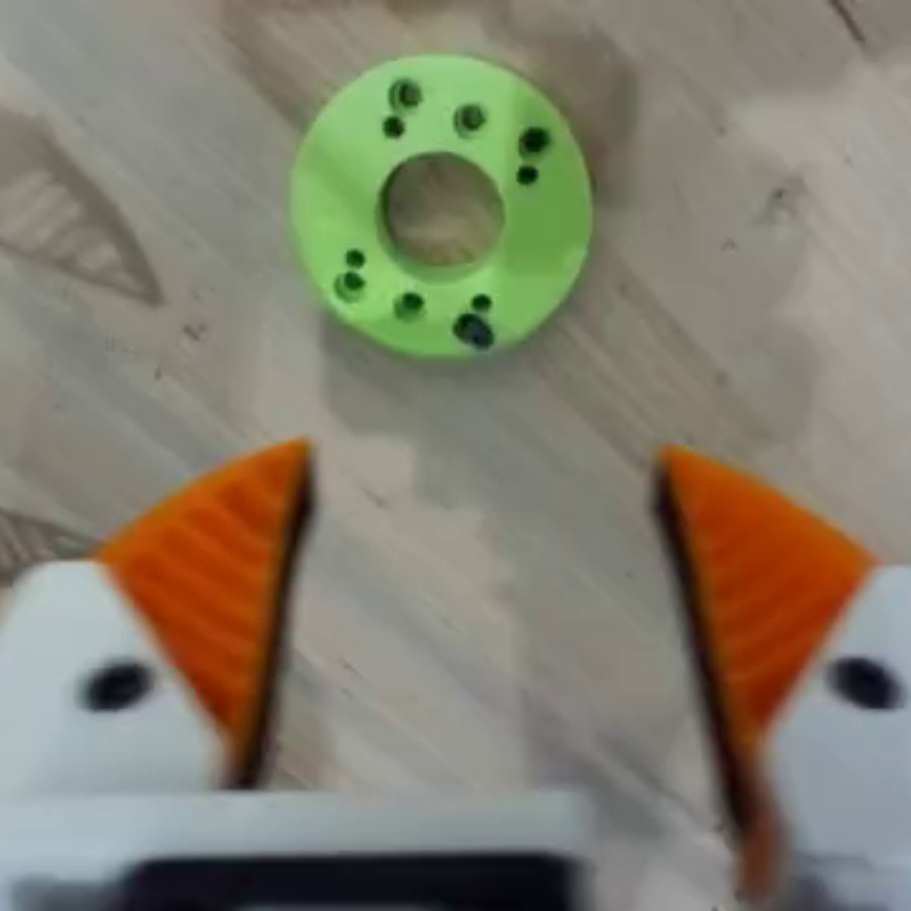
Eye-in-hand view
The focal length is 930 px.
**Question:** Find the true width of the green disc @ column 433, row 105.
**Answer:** 8.7 cm

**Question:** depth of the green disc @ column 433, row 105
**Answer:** 25.6 cm

